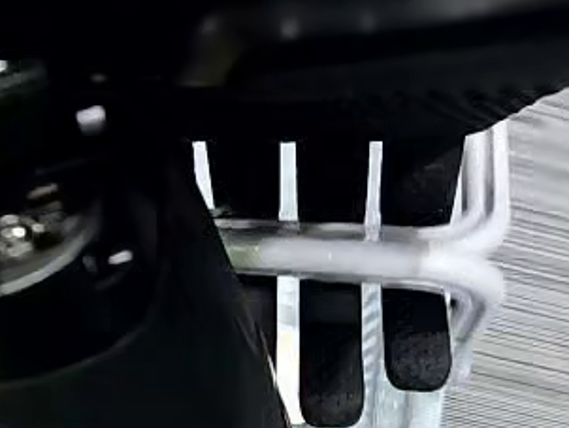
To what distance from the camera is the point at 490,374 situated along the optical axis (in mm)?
629

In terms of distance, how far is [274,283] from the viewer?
11.5 cm

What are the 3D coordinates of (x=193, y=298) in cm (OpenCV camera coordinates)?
(-1.0, 0.9, 6.3)

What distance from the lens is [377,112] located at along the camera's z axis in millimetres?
67

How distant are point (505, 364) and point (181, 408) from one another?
2.126 ft

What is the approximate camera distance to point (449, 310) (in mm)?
120

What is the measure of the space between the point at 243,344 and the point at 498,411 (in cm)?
62.6

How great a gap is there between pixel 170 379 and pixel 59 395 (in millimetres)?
12

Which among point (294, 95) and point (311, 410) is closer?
point (294, 95)

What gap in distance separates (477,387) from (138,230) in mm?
640

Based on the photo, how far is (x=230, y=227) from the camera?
0.113 metres

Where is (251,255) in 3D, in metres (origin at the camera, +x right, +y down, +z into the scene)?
(-0.007, 0.008, 0.110)

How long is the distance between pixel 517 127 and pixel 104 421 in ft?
2.619

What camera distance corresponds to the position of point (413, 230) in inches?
4.54

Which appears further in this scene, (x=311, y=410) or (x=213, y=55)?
(x=311, y=410)

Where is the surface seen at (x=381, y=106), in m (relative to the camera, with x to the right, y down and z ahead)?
(0.010, -0.011, 0.065)

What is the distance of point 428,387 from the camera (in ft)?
0.389

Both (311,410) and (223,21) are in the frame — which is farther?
(311,410)

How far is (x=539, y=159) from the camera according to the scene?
760mm

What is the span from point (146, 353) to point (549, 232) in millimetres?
740

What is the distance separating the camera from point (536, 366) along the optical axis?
0.637 m
